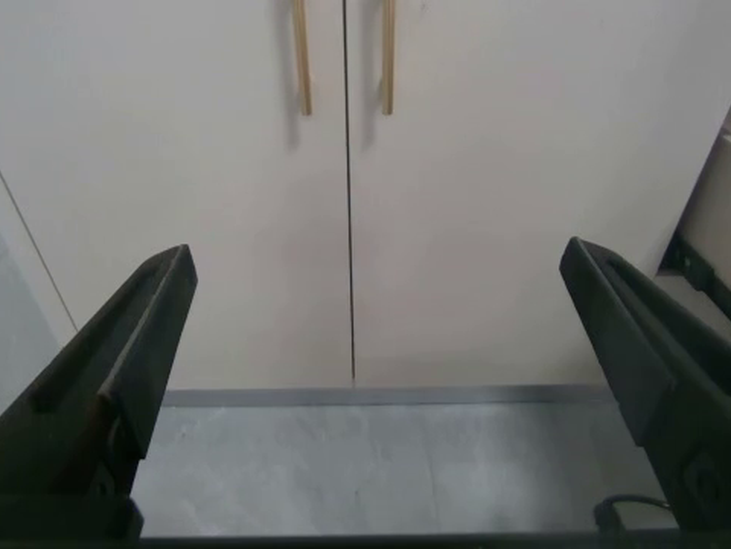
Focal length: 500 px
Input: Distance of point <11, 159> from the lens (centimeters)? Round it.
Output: 53 cm
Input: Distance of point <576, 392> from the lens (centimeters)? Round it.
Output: 86 cm
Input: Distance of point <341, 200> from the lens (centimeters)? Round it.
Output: 58 cm
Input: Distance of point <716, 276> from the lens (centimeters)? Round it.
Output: 57 cm
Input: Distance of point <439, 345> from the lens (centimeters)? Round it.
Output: 73 cm
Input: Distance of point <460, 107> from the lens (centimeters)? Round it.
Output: 52 cm
